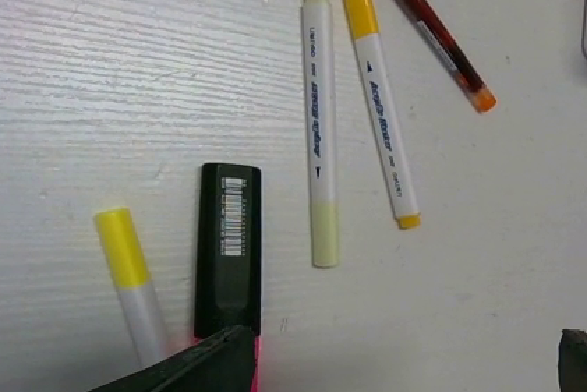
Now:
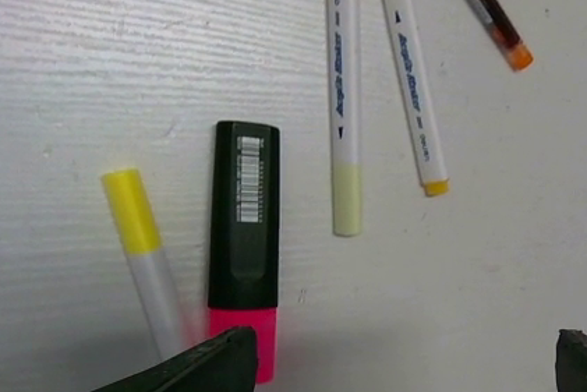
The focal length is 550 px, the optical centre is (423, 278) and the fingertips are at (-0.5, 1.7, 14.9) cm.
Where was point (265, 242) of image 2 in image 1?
[248, 273]
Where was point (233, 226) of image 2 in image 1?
[218, 260]
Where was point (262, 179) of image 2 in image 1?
[245, 216]
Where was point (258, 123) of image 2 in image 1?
[241, 164]
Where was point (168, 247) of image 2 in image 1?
[155, 281]
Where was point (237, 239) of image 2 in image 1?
[222, 271]
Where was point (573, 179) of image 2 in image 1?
[539, 211]
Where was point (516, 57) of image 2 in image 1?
[480, 100]
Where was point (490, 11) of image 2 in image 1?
[454, 60]
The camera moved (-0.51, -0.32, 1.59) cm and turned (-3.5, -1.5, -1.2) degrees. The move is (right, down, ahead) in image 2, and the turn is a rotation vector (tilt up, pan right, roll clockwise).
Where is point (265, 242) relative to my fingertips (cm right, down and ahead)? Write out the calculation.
In image 1: (248, 273)
Lens distortion: small
Without the rotation = (248, 273) rotated by (3.5, 1.5, 1.2) degrees = (264, 236)
Disparity in y = 236 − 242 = -6 px, too small to triangulate
Depth by eye ≈ 21.7 cm
Right of the camera = (x − centre x) × depth ÷ focal length = (265 − 423) × 21.7 ÷ 550 = -6.2 cm
Down from the camera = (y − centre y) × depth ÷ focal length = (242 − 278) × 21.7 ÷ 550 = -1.4 cm
From the fingertips = (right, down, depth) − fingertips = (-6.2, -1.4, 21.7) − (-0.5, 1.7, 14.9) = (-5.7, -3.1, 6.8) cm
Is that point where the fingertips would close? no
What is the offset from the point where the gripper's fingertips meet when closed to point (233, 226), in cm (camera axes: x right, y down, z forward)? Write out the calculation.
In image 1: (218, 260)
Lens distortion: small
Without the rotation = (218, 260) rotated by (3.5, 1.5, 1.2) degrees = (234, 222)
Disparity in y = 222 − 226 = -4 px, too small to triangulate
Depth by eye ≈ 21.0 cm
Right of the camera = (x − centre x) × depth ÷ focal length = (233 − 423) × 21.0 ÷ 550 = -7.3 cm
Down from the camera = (y − centre y) × depth ÷ focal length = (226 − 278) × 21.0 ÷ 550 = -2.0 cm
From the fingertips = (right, down, depth) − fingertips = (-7.3, -2.0, 21.0) − (-0.5, 1.7, 14.9) = (-6.8, -3.7, 6.1) cm
Is that point where the fingertips would close? no
